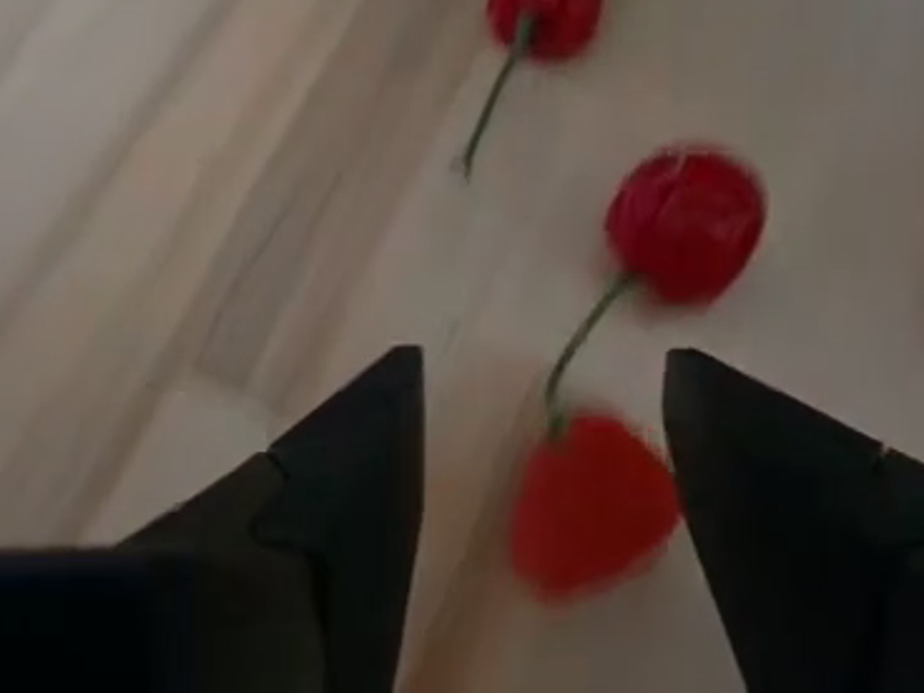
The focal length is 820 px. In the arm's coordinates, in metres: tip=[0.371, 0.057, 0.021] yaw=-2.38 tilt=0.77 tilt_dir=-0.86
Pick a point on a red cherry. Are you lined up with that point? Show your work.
Red cherry: at (591, 505)
Where the gripper would land if lowered vertically: (526, 433)
Error right in the image ≈ 0.007 m
Error up in the image ≈ -0.013 m
Image right, in the arm's axes = (cos(yaw), sin(yaw)) = (cos(-2.38), sin(-2.38)) = (-0.724, -0.690)
Image up, in the arm's axes = (-sin(yaw), cos(yaw)) = (0.690, -0.724)
Move = error right * image right + error up * image up = 0.007 * (-0.724, -0.690) + (-0.013) * (0.690, -0.724) = (-0.014, 0.005) m
Goal = tip + move = (0.371, 0.057) + (-0.014, 0.005) = (0.357, 0.062) m
Distance to move = sqrt((-0.014)^2 + 0.005^2) = 0.015 m
Lined up (within 0.02 m)? 0.015 < 0.02, so yes
